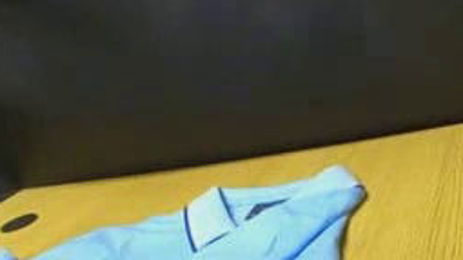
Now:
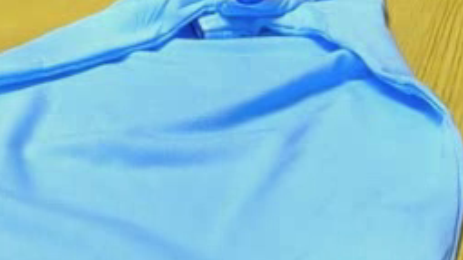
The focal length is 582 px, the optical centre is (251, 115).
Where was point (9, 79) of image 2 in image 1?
out of view
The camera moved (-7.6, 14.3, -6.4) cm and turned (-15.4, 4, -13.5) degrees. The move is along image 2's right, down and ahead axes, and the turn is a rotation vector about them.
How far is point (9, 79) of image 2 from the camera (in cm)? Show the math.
Same point in image 1: out of view, so can't triangulate
Depth ≈ 34.9 cm
